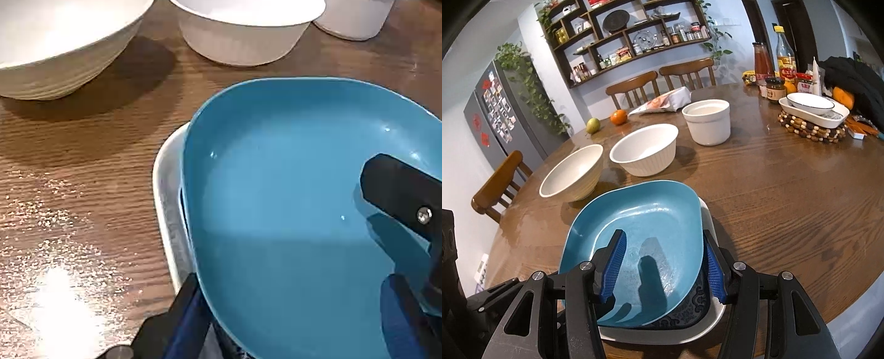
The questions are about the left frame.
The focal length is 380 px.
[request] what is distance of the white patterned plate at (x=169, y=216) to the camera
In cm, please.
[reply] 14.8 centimetres.
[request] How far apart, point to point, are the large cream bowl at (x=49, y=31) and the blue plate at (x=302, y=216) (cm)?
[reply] 22.8 centimetres.
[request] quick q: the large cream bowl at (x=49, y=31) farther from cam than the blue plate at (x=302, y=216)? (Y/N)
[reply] Y.
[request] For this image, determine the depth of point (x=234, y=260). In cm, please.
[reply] 13.5 centimetres.
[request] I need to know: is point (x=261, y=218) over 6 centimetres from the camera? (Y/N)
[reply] Y.
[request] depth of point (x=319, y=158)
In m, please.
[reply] 0.166 metres.
